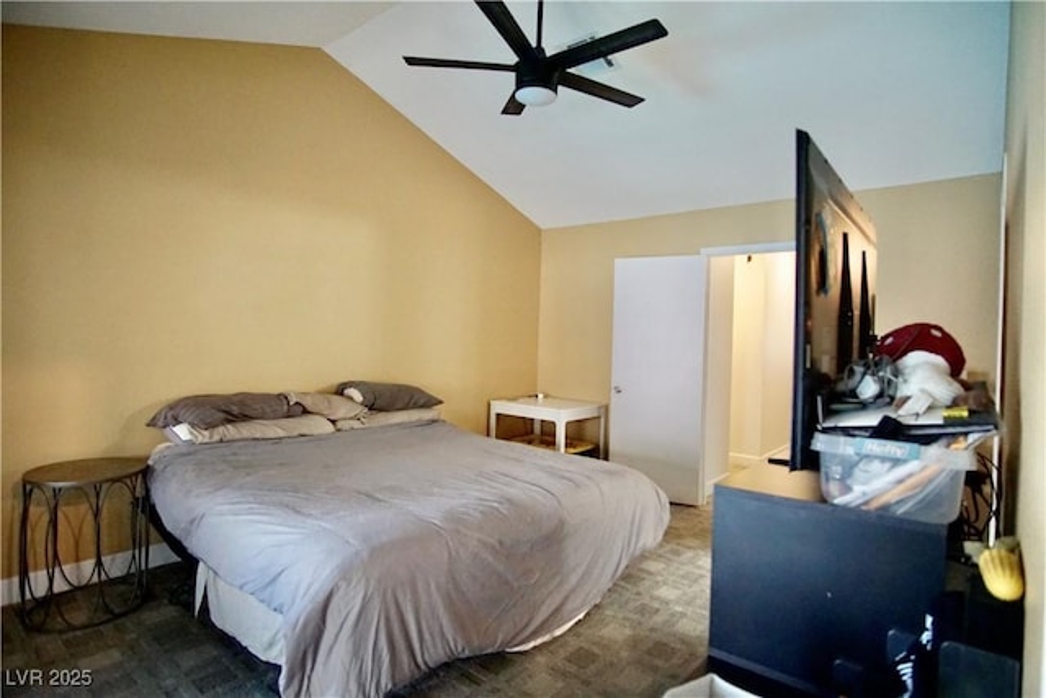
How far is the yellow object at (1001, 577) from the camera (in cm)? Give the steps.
Edge pixels: (1002, 546), (1002, 601)
Physical span: about 8.4 cm
Span in pixels = 601 - 546 = 55 px
Focal length: about 570 px
Depth = focal length * physical span / span in pixels = 570 * 8.4 / 55 = 87.1 cm
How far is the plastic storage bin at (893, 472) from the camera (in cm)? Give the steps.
Edge pixels: (811, 445), (976, 466)
Physical span: about 30.8 cm
Span in pixels = sqrt((976 - 811)^2 + (466 - 445)^2) = 166 px
Depth = focal length * physical span / span in pixels = 570 * 30.8 / 166 = 105.8 cm
